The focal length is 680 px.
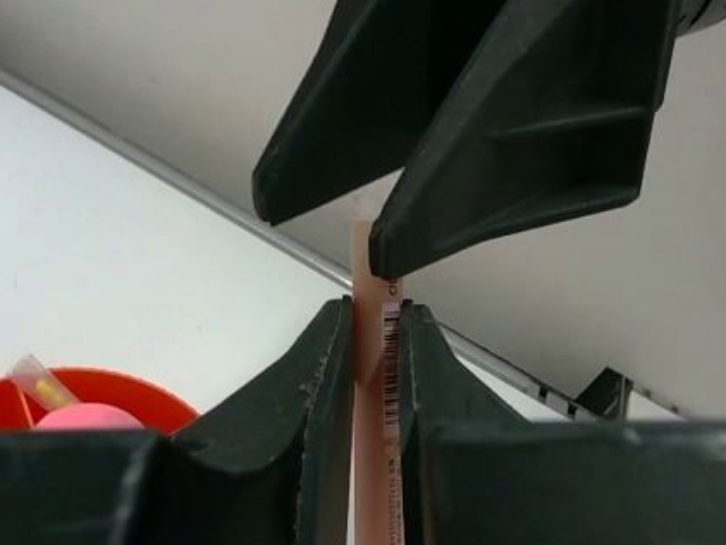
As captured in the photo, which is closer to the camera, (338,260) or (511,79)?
(511,79)

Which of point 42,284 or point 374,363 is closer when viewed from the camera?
point 374,363

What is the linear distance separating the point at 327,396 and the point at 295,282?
461 mm

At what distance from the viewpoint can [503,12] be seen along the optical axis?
0.141 metres

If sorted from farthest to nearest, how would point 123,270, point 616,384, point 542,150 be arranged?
point 616,384, point 123,270, point 542,150

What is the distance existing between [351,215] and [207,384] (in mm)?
216

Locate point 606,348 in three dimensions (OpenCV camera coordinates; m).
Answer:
(0.218, 0.068, 0.594)

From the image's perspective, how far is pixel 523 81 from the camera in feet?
0.467

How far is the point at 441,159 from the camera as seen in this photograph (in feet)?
0.440

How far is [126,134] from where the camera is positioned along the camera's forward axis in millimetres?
658

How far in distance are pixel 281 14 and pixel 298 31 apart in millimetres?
19

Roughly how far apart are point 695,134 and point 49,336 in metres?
0.462

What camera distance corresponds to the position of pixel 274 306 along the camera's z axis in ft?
1.738

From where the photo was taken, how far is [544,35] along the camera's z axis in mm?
137

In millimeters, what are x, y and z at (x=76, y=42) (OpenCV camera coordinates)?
(-262, -212, 622)

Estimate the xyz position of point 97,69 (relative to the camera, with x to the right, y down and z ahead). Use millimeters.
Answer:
(-246, -189, 631)

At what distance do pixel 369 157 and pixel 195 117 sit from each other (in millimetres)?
479

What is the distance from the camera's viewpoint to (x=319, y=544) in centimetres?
8.8

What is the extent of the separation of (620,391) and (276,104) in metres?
0.397

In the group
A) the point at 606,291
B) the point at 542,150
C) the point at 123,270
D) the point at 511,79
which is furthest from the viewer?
the point at 606,291

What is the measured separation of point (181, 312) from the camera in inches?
19.47

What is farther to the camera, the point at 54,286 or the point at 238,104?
the point at 238,104

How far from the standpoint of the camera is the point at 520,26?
0.454ft
